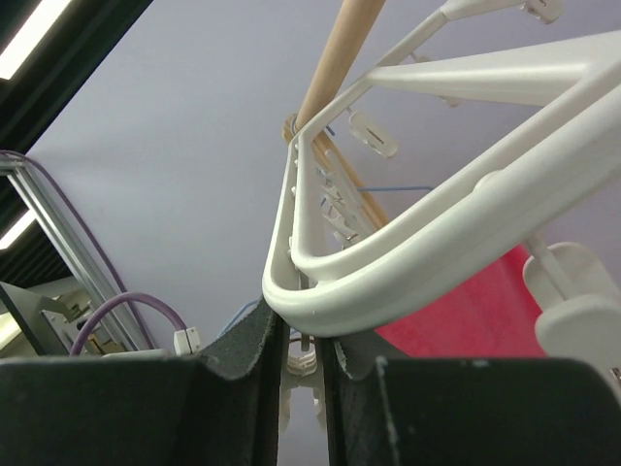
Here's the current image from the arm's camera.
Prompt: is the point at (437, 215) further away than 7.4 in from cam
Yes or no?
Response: no

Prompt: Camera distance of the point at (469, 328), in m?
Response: approx. 0.433 m

